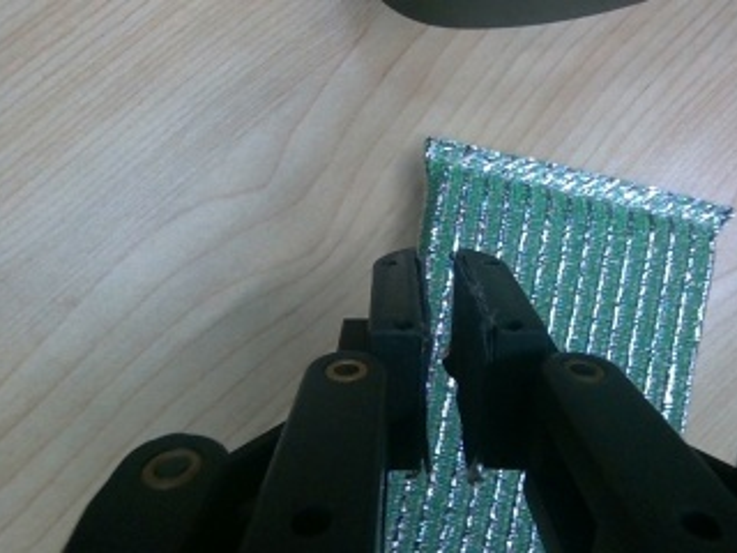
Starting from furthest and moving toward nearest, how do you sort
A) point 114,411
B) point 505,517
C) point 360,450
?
point 114,411 > point 505,517 > point 360,450

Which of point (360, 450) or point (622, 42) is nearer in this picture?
point (360, 450)

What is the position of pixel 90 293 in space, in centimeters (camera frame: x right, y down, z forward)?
(-8.2, 0.5, 15.1)

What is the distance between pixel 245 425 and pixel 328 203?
7.1cm

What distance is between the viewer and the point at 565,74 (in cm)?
15.7

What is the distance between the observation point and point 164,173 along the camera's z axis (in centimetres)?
15.3

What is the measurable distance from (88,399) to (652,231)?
17.3cm

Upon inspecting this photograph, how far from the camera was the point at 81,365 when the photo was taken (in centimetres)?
15.0

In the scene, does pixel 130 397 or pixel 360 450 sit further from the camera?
pixel 130 397

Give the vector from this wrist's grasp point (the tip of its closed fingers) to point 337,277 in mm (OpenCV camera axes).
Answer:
(-24, -7, 39)

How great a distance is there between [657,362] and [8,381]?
0.619ft

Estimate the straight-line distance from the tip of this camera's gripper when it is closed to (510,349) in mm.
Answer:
38

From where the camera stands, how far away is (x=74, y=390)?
0.15m

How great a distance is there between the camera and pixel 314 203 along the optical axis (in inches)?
6.05

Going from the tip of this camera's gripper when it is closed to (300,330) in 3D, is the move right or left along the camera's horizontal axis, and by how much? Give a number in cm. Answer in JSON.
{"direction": "left", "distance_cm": 3.5}

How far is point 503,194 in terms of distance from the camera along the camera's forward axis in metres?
0.14

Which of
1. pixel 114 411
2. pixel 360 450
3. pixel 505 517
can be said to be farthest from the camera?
pixel 114 411

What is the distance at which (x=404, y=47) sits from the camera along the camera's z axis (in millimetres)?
157

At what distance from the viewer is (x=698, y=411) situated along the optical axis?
0.15 meters

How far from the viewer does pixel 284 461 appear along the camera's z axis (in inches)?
2.25

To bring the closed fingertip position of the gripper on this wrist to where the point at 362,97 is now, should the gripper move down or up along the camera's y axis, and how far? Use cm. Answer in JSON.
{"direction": "up", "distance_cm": 6.3}

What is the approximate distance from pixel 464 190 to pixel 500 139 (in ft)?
0.09

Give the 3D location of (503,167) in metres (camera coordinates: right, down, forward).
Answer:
(0.039, -0.032, 0.144)

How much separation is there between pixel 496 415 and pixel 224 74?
0.429 feet

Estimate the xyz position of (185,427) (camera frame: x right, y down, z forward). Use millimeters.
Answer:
(-54, 44, 149)

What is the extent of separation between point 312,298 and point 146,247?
0.170 feet
